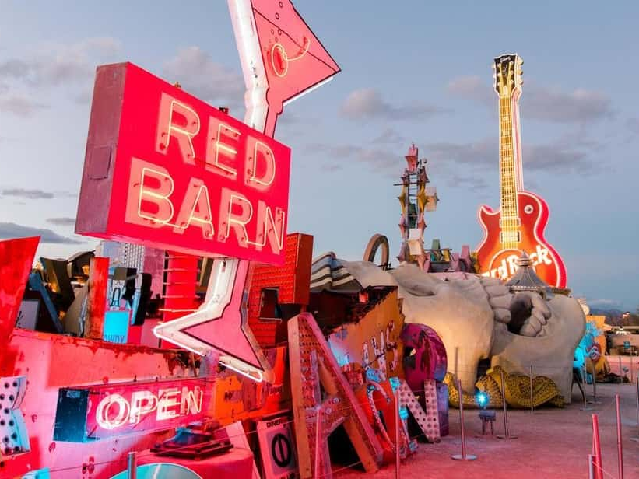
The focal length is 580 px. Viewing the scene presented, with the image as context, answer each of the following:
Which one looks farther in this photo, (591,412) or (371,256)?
(371,256)

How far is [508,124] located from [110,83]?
47.9 meters

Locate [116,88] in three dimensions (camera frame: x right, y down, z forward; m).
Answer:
(-1.86, -1.39, 5.39)

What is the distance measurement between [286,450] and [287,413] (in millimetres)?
640

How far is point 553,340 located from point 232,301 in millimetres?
17471

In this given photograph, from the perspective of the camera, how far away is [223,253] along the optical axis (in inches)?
259

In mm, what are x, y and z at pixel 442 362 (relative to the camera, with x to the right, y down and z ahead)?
(3392, 3399, 15717)

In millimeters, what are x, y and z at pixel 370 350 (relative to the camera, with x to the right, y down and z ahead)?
(1174, 2524, 13065)

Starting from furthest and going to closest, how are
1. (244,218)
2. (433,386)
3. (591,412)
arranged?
(591,412) > (433,386) > (244,218)

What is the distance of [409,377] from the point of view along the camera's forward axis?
15.2 metres

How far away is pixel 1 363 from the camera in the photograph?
5.13 m

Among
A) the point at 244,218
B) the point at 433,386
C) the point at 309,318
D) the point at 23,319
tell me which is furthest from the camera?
the point at 433,386

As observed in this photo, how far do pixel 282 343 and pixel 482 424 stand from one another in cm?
669

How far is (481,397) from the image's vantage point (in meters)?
16.1

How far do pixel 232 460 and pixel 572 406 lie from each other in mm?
16163

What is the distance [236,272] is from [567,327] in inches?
724

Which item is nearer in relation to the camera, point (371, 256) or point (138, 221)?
point (138, 221)

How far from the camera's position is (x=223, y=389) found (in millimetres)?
8121

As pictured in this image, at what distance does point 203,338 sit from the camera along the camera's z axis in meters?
6.48

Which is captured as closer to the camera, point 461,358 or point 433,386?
point 433,386

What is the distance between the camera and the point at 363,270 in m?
22.3

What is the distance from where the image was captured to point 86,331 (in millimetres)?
8223

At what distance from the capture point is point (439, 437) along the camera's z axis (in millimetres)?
13168
